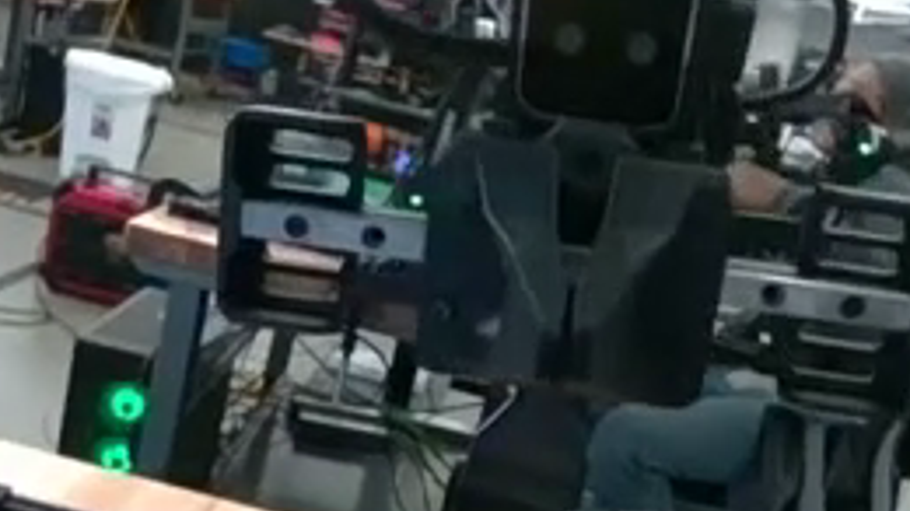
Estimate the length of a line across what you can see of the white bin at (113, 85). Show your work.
Real span ≈ 37.1 cm
Edge pixels: (63, 112), (150, 120)
Span in pixels = √((150 - 63)² + (120 - 112)²) = 87 px
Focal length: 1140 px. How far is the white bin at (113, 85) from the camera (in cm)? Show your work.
Depth = focal length · real span / span in pixels = 1140 · 37.1 / 87 = 486.1 cm
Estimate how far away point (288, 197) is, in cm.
29.8
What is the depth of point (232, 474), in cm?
248.0
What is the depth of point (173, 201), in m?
1.785
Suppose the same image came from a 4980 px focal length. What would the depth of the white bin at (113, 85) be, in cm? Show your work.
Depth = focal length · real span / span in pixels = 4980 · 37.1 / 87 = 2123.7 cm
